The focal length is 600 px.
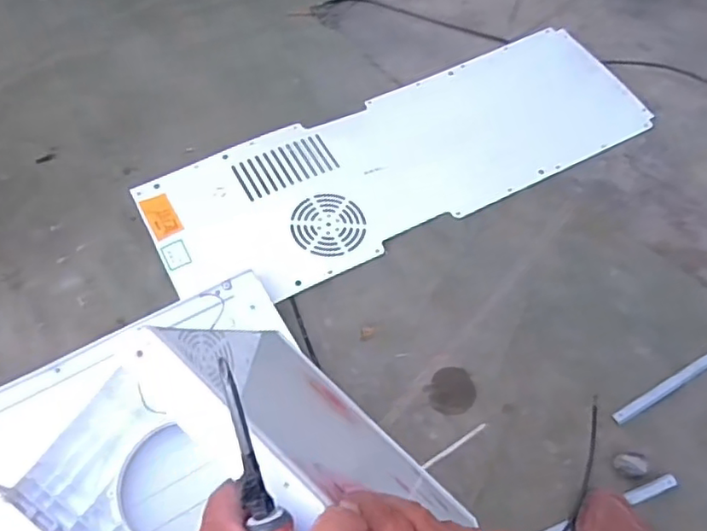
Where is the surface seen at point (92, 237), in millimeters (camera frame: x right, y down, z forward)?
(-389, -41, 897)

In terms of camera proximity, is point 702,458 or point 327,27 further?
point 327,27

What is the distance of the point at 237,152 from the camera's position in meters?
0.97

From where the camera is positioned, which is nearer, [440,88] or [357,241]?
[357,241]

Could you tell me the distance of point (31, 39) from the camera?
1.05 metres

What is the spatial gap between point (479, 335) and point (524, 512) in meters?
0.23

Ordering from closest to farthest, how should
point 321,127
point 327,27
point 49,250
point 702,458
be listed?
point 702,458, point 49,250, point 321,127, point 327,27

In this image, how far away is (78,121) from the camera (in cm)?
98.1

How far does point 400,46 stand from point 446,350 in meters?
0.59

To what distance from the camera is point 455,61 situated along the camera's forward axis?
1099 millimetres

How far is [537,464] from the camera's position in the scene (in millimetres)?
740

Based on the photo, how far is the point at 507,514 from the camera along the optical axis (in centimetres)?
71.6

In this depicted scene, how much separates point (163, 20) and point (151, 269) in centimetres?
51.9

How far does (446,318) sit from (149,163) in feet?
1.73

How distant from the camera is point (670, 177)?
3.228 ft

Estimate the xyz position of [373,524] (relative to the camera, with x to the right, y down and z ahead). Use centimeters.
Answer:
(1.0, 13.0, 30.1)

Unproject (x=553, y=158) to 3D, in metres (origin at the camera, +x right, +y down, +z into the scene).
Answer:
(0.330, -0.176, 0.992)

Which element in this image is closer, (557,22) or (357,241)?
(357,241)

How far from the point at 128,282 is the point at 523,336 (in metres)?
0.56

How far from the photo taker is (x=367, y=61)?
43.57 inches

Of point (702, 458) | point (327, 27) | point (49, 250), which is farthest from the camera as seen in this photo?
point (327, 27)

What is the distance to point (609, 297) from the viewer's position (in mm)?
870

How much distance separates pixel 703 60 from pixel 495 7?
0.40 metres
